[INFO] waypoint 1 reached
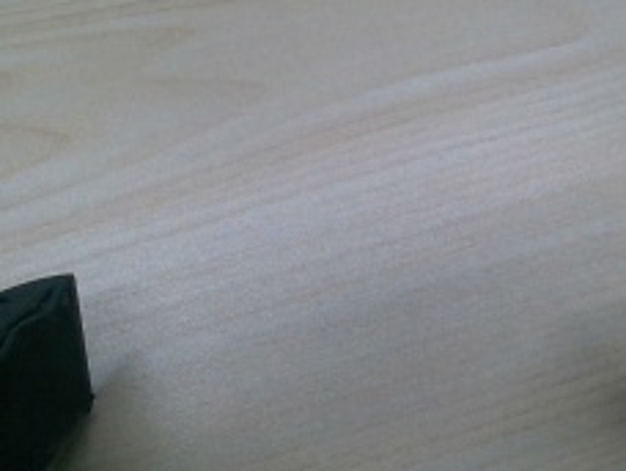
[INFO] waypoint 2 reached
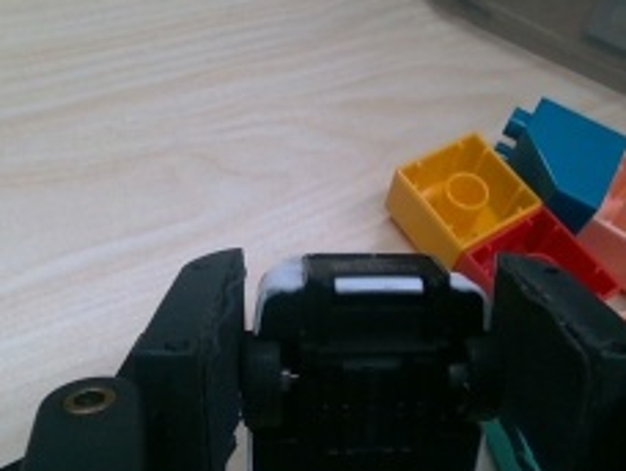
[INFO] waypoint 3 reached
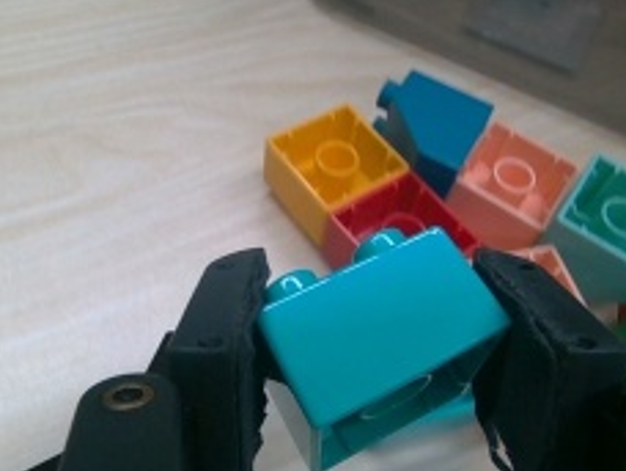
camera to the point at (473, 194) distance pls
approximately 0.177 meters
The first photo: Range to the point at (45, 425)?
approximately 0.073 meters
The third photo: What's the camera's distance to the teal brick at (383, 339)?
approximately 0.089 meters
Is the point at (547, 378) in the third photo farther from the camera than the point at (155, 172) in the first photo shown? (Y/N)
N
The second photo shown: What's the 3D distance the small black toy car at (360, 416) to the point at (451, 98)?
approximately 0.161 meters
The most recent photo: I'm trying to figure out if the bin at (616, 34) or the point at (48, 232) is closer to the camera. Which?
the point at (48, 232)
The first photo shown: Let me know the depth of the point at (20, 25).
approximately 0.140 meters
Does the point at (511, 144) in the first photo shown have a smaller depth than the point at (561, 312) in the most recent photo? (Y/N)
N
